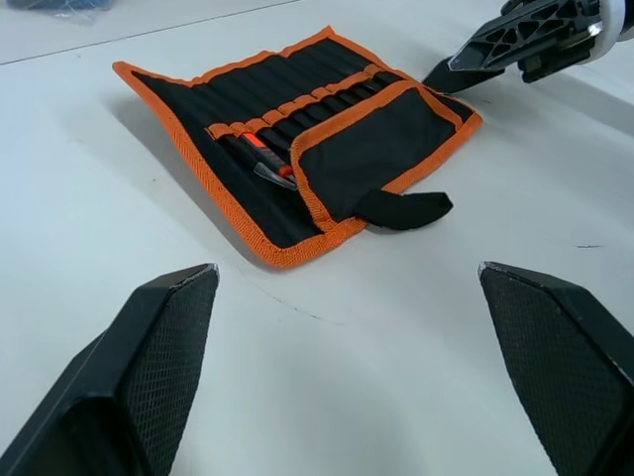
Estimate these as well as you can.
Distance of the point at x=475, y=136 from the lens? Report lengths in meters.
0.296 meters
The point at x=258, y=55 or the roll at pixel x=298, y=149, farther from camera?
The point at x=258, y=55
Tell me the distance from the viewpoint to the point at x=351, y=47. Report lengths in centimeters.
33.6 centimeters
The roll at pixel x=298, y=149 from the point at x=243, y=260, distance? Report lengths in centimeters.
7.7 centimeters
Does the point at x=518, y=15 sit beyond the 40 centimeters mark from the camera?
No
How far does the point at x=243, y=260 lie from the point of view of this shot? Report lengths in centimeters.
19.6 centimeters
